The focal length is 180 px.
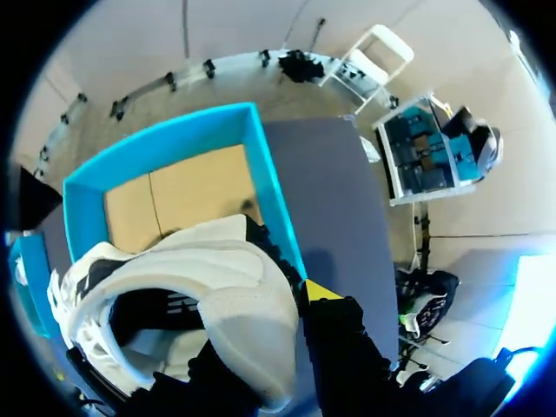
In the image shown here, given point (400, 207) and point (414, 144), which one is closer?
point (414, 144)

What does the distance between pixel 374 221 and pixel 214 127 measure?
0.433m

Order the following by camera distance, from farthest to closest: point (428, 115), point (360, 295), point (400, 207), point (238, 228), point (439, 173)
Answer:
1. point (400, 207)
2. point (428, 115)
3. point (439, 173)
4. point (360, 295)
5. point (238, 228)

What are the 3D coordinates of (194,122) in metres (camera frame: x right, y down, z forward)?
(-0.138, -0.131, 0.212)

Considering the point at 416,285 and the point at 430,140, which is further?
the point at 416,285

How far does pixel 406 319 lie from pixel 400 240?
0.772m

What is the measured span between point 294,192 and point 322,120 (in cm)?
21.4

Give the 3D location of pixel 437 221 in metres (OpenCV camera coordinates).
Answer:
(1.506, 0.086, 1.428)

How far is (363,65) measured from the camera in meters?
1.061

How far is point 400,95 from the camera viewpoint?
4.998ft

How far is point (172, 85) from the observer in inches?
36.90

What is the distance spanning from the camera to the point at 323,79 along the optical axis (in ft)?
4.416

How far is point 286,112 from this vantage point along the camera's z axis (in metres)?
1.258

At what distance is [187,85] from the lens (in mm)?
1020

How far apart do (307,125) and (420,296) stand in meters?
1.446

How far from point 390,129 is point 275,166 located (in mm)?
1489

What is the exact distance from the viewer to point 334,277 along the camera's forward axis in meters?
0.404

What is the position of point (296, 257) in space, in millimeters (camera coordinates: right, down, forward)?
(8, 57, 233)

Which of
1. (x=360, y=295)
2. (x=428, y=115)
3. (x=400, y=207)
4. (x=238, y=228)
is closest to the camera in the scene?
(x=238, y=228)

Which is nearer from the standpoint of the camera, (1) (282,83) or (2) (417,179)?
(2) (417,179)

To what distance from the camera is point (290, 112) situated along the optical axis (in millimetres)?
1269

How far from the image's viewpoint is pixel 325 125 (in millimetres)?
426

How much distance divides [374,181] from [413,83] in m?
1.840
